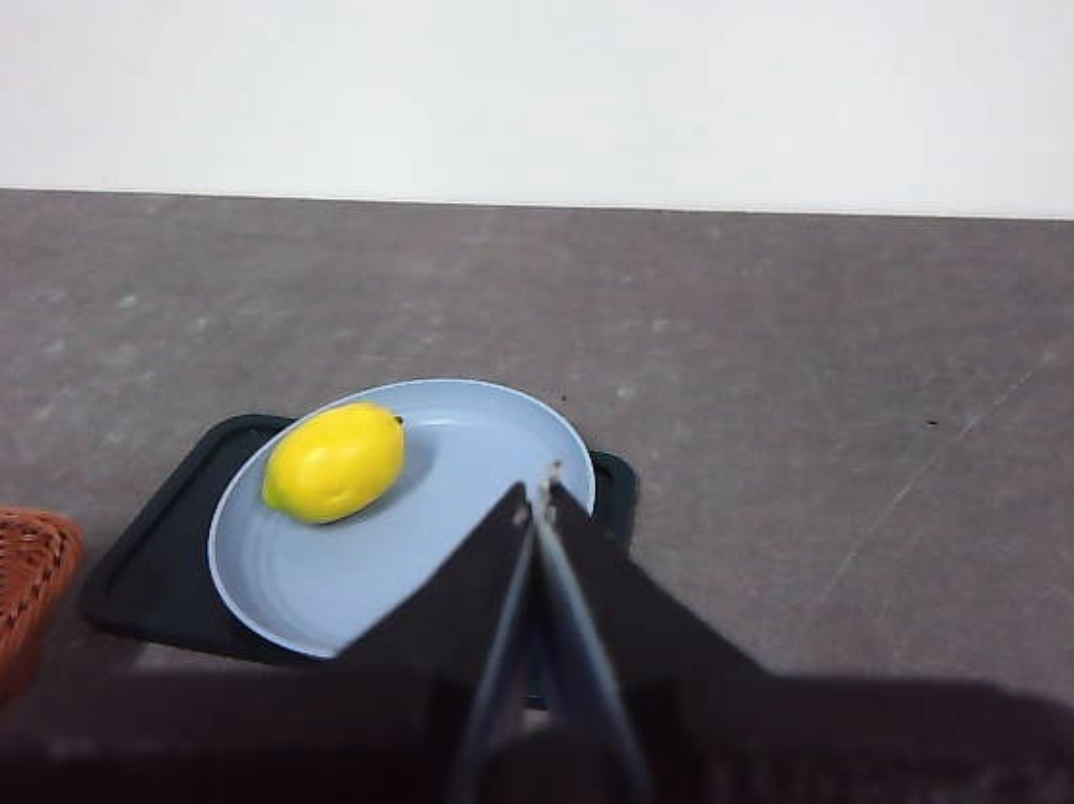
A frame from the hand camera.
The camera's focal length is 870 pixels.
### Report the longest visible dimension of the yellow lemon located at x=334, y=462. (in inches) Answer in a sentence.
The length of the yellow lemon located at x=334, y=462 is about 3.1in.

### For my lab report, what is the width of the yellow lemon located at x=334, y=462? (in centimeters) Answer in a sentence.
For the yellow lemon located at x=334, y=462, the width is 5.5cm.

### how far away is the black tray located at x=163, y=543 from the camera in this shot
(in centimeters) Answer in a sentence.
The estimated depth of the black tray located at x=163, y=543 from the camera is 47.5cm.

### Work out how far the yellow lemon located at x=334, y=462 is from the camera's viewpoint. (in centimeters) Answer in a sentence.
The estimated depth of the yellow lemon located at x=334, y=462 from the camera is 44.9cm.

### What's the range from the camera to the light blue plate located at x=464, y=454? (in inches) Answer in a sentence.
From where the picture was taken, the light blue plate located at x=464, y=454 is about 20.1in away.

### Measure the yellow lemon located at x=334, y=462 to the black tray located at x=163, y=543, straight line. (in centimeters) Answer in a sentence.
A string stretched from the yellow lemon located at x=334, y=462 to the black tray located at x=163, y=543 would measure 11.2cm.

